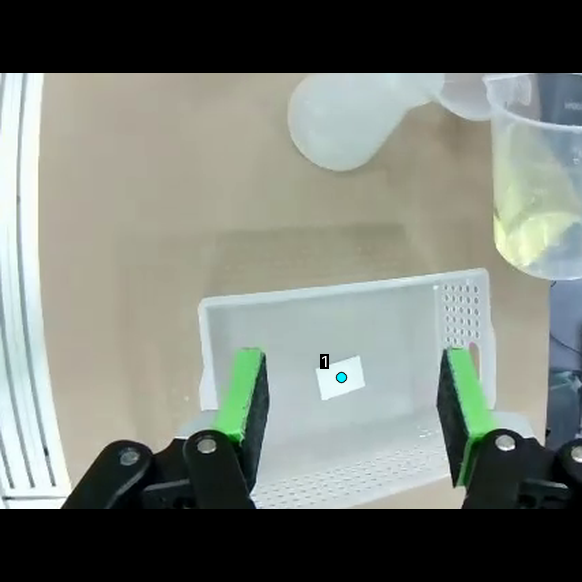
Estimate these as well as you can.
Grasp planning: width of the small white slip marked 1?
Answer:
Edge to edge, the small white slip marked 1 spans 5.0 cm.
